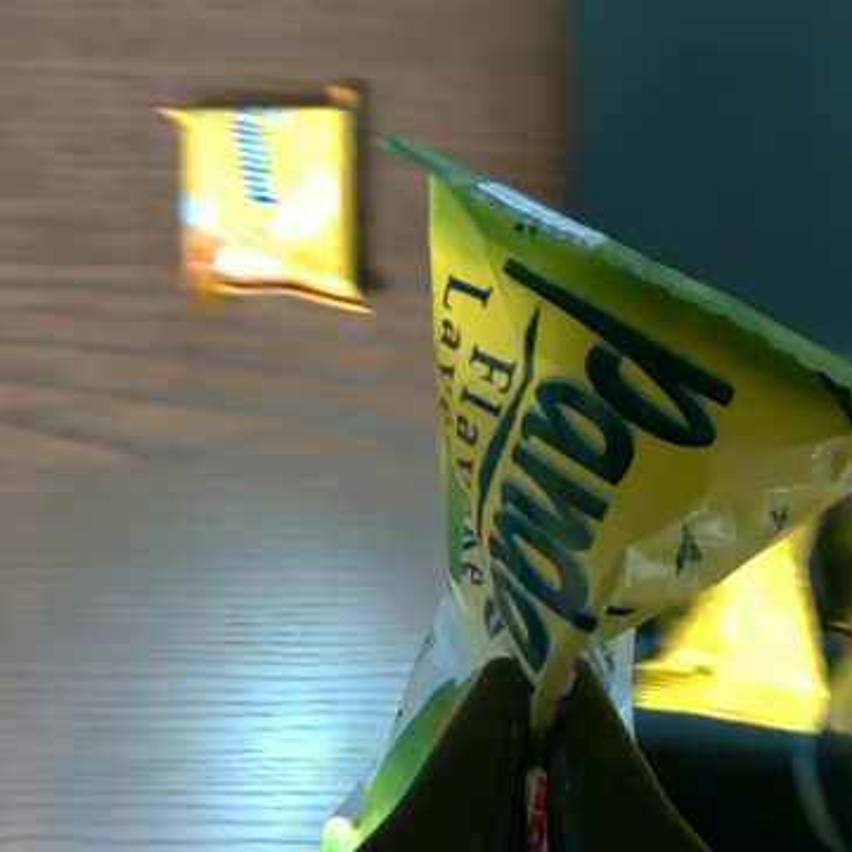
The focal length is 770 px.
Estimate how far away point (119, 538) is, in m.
0.268
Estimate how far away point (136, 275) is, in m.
0.265
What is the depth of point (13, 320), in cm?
26.4
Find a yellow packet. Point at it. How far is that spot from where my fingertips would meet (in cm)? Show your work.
Where the fingertips would meet: at (525, 699), depth ~ 9.5 cm
Yellow packet: at (268, 155), depth ~ 24.0 cm
Forward = object depth - fingertip depth = 24.0 - 9.5 = 14.5 cm
Right of the fingertips ~ -8.2 cm
Down from the fingertips ~ -11.9 cm
Distance = sqrt(forward**2 + right**2 + down**2) = sqrt(14.5**2 + (-8.2)**2 + (-11.9)**2) = 20.5 cm
